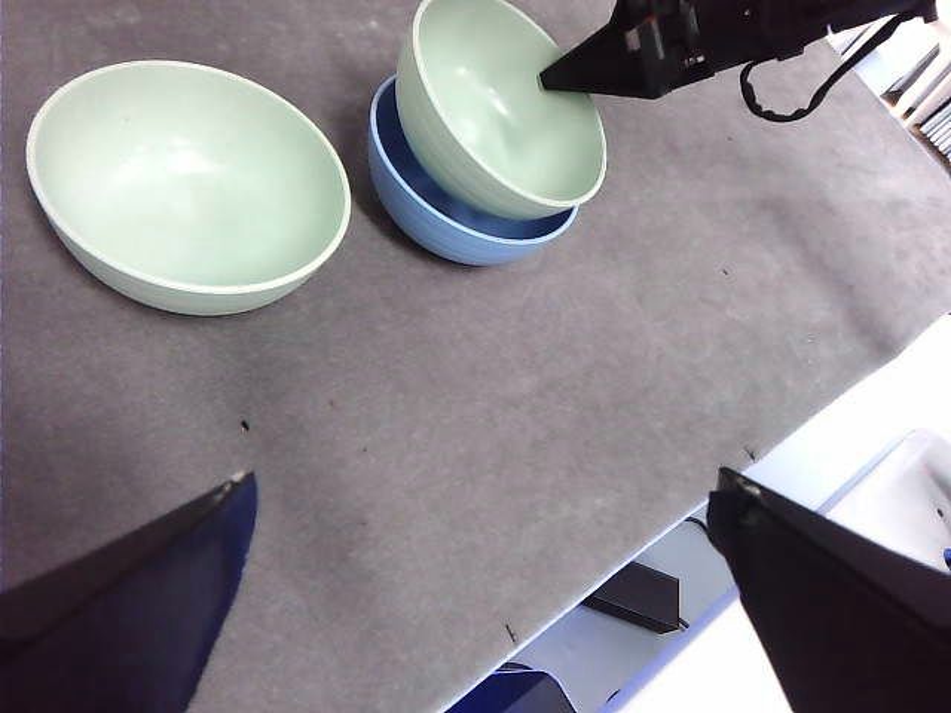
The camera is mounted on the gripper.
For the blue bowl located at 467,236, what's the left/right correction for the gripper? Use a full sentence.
The off-center distance of the blue bowl located at 467,236 from the gripper centerline is 1.1 cm left.
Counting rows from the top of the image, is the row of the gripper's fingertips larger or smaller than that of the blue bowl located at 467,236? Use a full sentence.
The row number is larger for the gripper's fingertips.
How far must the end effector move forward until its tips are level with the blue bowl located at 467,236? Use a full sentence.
For the fingertips to be even with the blue bowl located at 467,236, the arm must advance 25.7 cm.
